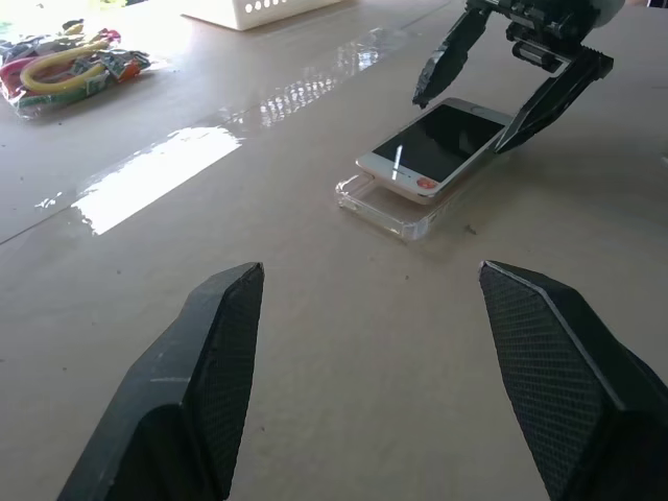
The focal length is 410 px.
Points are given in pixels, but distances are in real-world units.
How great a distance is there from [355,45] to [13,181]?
0.338m

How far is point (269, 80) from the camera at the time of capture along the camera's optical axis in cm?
37.6

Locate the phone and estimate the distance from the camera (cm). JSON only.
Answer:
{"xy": [438, 146], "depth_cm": 25.8}

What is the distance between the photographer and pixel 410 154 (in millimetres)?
253

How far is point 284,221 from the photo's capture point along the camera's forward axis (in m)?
0.231

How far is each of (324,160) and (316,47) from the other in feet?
0.740

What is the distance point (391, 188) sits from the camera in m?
0.241

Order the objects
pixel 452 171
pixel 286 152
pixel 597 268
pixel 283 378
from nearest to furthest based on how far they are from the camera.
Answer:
1. pixel 283 378
2. pixel 597 268
3. pixel 452 171
4. pixel 286 152

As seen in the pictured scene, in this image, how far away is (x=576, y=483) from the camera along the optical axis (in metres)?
0.065

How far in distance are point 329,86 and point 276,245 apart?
0.206m

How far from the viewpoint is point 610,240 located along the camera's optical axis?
215 mm

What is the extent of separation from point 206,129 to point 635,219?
28.6cm

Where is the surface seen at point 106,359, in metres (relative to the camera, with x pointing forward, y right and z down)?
(0.168, -0.094, 0.045)

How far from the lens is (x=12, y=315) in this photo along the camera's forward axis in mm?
184

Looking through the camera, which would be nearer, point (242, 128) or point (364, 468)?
point (364, 468)

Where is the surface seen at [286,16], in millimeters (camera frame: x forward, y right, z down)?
(511, -61, -292)

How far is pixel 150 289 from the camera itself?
0.195 metres

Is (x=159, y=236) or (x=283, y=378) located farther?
(x=159, y=236)
